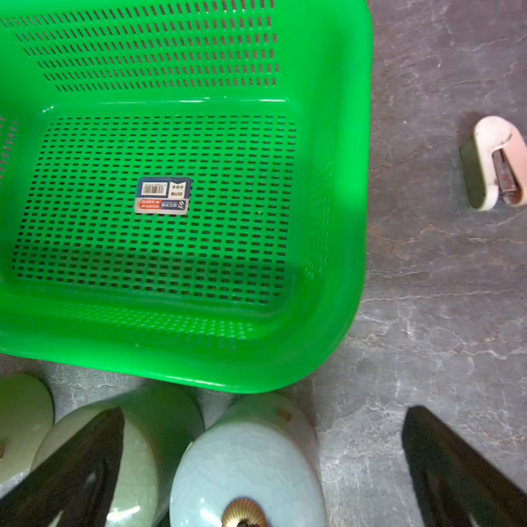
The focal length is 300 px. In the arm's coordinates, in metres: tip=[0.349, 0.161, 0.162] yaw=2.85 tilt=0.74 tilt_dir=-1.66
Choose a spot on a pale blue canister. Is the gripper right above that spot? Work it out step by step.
Pale blue canister: at (248, 460)
Spot straight below the gripper: (292, 377)
Gap right in the image ≈ -0.016 m
Gap up in the image ≈ -0.029 m
Image right, in the arm's axes = (cos(yaw), sin(yaw)) = (cos(2.85), sin(2.85)) = (-0.958, 0.287)
Image up, in the arm's axes = (-sin(yaw), cos(yaw)) = (-0.287, -0.958)
Move = gap right × image right + gap up × image up = -0.016 × (-0.958, 0.287) + (-0.029) × (-0.287, -0.958) = (0.024, 0.023) m
New position = tip + move = (0.349, 0.161) + (0.024, 0.023) = (0.373, 0.184) m
Length of the move = √(0.024² + 0.023²) = 0.033 m
Lined up (within 0.02 m)? 0.033 ≥ 0.02, so no
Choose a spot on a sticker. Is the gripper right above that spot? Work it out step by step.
Sticker: at (164, 194)
Spot straight below the gripper: (292, 377)
Gap right in the image ≈ -0.120 m
Gap up in the image ≈ 0.153 m
Image right, in the arm's axes = (cos(yaw), sin(yaw)) = (cos(2.85), sin(2.85)) = (-0.958, 0.287)
Image up, in the arm's axes = (-sin(yaw), cos(yaw)) = (-0.287, -0.958)
Move = gap right × image right + gap up × image up = -0.120 × (-0.958, 0.287) + 0.153 × (-0.287, -0.958) = (0.071, -0.181) m
New position = tip + move = (0.349, 0.161) + (0.071, -0.181) = (0.420, -0.020) m
Length of the move = √(0.071² + (-0.181)²) = 0.194 m
Lined up (within 0.02 m)? 0.194 ≥ 0.02, so no
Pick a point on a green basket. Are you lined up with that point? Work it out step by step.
Green basket: at (115, 328)
Spot straight below the gripper: (292, 377)
Gap right in the image ≈ -0.109 m
Gap up in the image ≈ 0.032 m
Image right, in the arm's axes = (cos(yaw), sin(yaw)) = (cos(2.85), sin(2.85)) = (-0.958, 0.287)
Image up, in the arm's axes = (-sin(yaw), cos(yaw)) = (-0.287, -0.958)
Move = gap right × image right + gap up × image up = -0.109 × (-0.958, 0.287) + 0.032 × (-0.287, -0.958) = (0.095, -0.062) m
New position = tip + move = (0.349, 0.161) + (0.095, -0.062) = (0.444, 0.099) m
Length of the move = √(0.095² + (-0.062)²) = 0.113 m
Lined up (within 0.02 m)? 0.113 ≥ 0.02, so no
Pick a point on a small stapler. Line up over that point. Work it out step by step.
Small stapler: at (501, 161)
Spot straight below the gripper: (292, 377)
Gap right in the image ≈ 0.164 m
Gap up in the image ≈ 0.153 m
Image right, in the arm's axes = (cos(yaw), sin(yaw)) = (cos(2.85), sin(2.85)) = (-0.958, 0.287)
Image up, in the arm's axes = (-sin(yaw), cos(yaw)) = (-0.287, -0.958)
Move = gap right × image right + gap up × image up = 0.164 × (-0.958, 0.287) + 0.153 × (-0.287, -0.958) = (-0.201, -0.100) m
New position = tip + move = (0.349, 0.161) + (-0.201, -0.100) = (0.148, 0.061) m
Length of the move = √((-0.201)² + (-0.100)²) = 0.225 m
Lined up before moving (within 0.02 m)? 0.225 ≥ 0.02, so no
